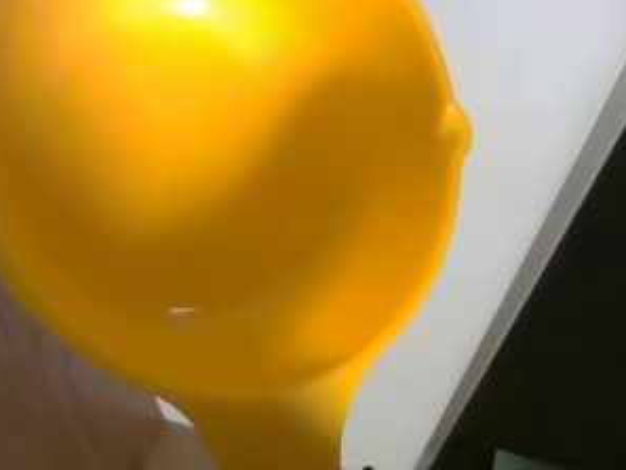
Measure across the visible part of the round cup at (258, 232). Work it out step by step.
Actual span ≈ 5.9 cm
Edges: (71, 347), (459, 110)
Span in the image = √((459 - 71)² + (347 - 110)²) = 455 px
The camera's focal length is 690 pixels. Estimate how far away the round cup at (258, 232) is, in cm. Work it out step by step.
Depth = focal length × actual span / span in the image = 690 × 5.9 / 455 = 8.9 cm
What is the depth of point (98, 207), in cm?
8.9
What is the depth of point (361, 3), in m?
0.09
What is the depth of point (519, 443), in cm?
87.4
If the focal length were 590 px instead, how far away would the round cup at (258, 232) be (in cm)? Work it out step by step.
Depth = focal length × actual span / span in the image = 590 × 5.9 / 455 = 7.7 cm
